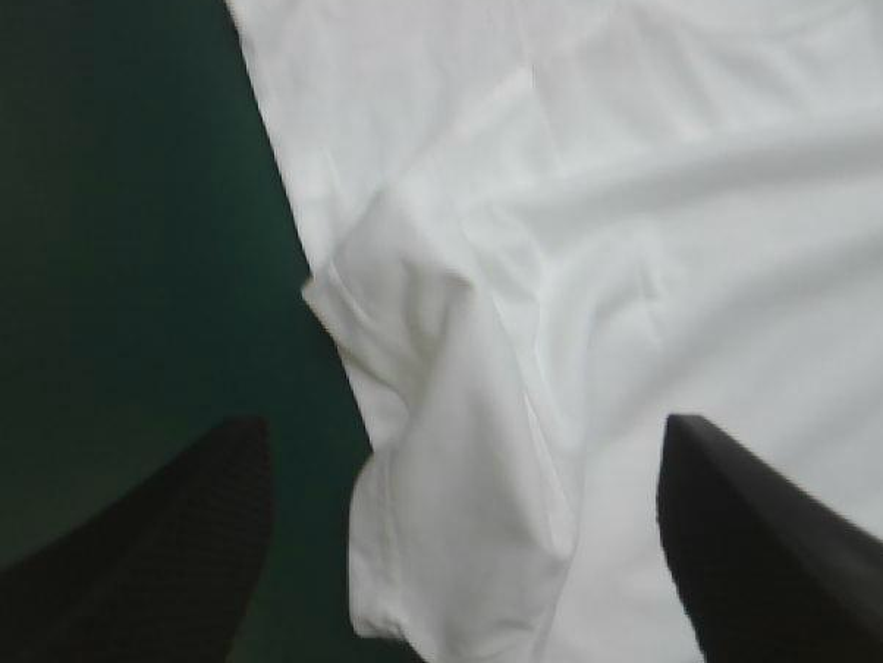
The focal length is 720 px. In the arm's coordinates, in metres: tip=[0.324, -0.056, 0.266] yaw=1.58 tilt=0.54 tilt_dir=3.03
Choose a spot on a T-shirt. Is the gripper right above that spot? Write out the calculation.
T-shirt: pixel (607, 197)
Where the gripper would land: (439, 425)
Gap right in the image ≈ 0.077 m
Gap up in the image ≈ 0.098 m
Image right, in the arm's axes = (cos(yaw), sin(yaw)) = (cos(1.58), sin(1.58)) = (-0.009, 1.000)
Image up, in the arm's axes = (-sin(yaw), cos(yaw)) = (-1.000, -0.009)
Move = gap right × image right + gap up × image up = 0.077 × (-0.009, 1.000) + 0.098 × (-1.000, -0.009) = (-0.099, 0.076) m
Goal = tip + move = (0.324, -0.056) + (-0.099, 0.076) = (0.225, 0.020) m
Distance to move = √((-0.099)² + 0.076²) = 0.125 m
Lined up (within 0.02 m)? 0.125 ≥ 0.02, so no
